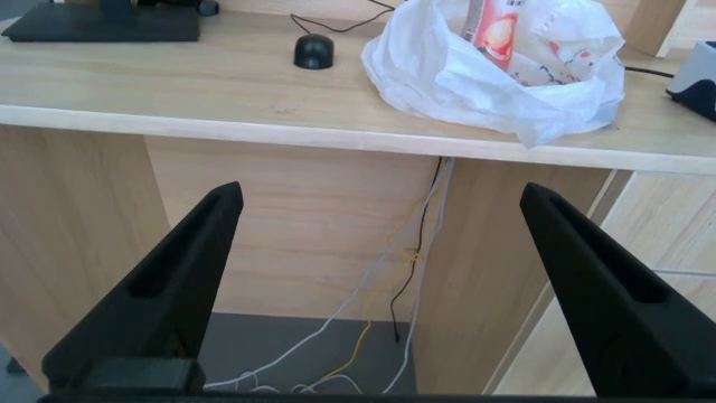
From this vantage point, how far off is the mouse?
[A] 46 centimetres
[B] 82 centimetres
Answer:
[A] 46 centimetres
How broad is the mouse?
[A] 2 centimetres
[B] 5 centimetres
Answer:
[B] 5 centimetres
